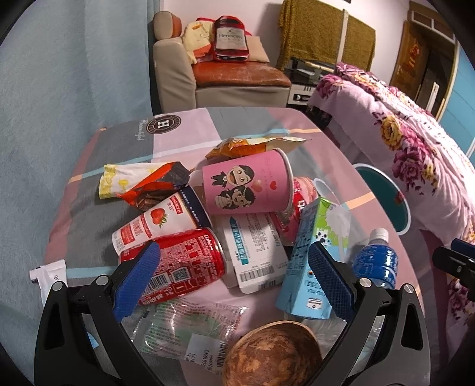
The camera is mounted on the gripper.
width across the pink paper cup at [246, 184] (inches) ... 2.3
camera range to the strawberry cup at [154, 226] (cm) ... 17.2
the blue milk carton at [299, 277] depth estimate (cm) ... 14.5
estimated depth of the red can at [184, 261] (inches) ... 5.6
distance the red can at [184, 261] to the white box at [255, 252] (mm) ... 80
